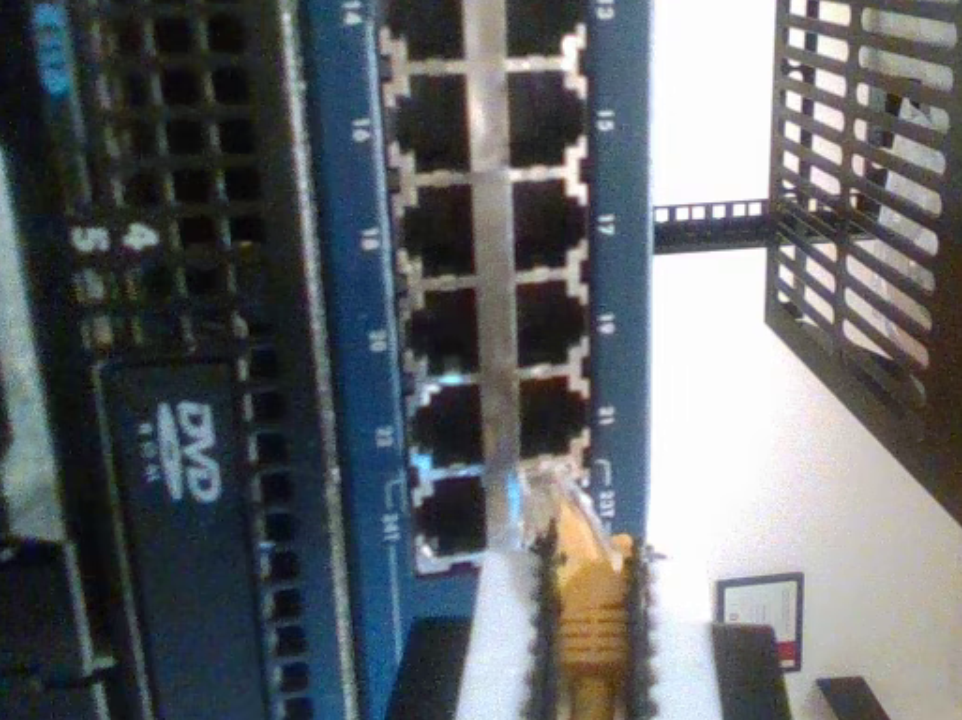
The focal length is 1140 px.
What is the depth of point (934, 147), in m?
0.406
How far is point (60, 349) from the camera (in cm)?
13.5
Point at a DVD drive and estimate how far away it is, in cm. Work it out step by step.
Pixel: (180, 524)
Endpoints: (134, 577), (251, 564)
Size in the image = sqrt((251 - 134)**2 + (577 - 564)**2) = 118 px
Actual size ~ 1.4 cm
Depth = focal length * actual size / size in the image = 1140 * 1.4 / 118 = 13.5 cm
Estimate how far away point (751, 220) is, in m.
0.955
